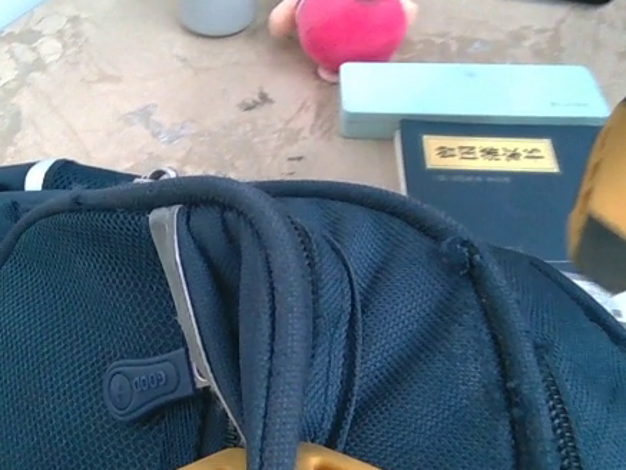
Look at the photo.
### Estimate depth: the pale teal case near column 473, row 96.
43.6 centimeters

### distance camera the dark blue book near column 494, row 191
39.1 centimeters

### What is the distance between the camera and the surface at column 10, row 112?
43.7 centimeters

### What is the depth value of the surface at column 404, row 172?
39.6 centimeters

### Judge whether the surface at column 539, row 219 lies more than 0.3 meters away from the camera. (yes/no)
yes

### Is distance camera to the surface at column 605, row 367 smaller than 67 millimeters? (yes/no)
no

